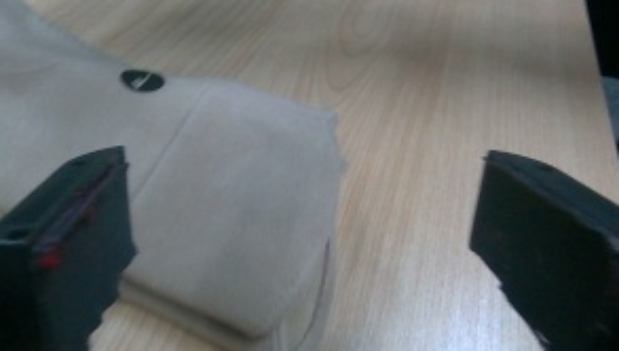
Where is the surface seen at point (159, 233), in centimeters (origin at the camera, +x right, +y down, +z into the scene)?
(-4.6, 1.8, 13.8)

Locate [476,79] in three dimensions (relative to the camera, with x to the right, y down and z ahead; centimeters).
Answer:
(8.4, -4.9, 24.2)

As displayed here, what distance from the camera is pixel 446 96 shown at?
229 millimetres

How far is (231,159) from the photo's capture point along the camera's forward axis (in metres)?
0.16

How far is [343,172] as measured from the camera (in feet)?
0.60

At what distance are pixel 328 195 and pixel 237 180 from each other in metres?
0.03

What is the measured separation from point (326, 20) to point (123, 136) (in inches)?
5.80

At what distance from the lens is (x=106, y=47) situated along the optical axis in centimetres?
21.8

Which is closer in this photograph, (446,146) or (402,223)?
(402,223)

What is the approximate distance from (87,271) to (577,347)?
7.9 centimetres

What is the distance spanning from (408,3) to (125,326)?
24.2cm

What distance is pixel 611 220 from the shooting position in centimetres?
7.4

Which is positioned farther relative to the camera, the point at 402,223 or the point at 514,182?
the point at 402,223

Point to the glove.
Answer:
(77,140)

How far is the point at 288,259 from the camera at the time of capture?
0.477 feet

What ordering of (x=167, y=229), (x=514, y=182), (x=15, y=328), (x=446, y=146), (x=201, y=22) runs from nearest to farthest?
(x=15, y=328)
(x=514, y=182)
(x=167, y=229)
(x=446, y=146)
(x=201, y=22)

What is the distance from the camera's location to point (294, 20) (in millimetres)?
256

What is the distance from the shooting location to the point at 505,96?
9.25 inches
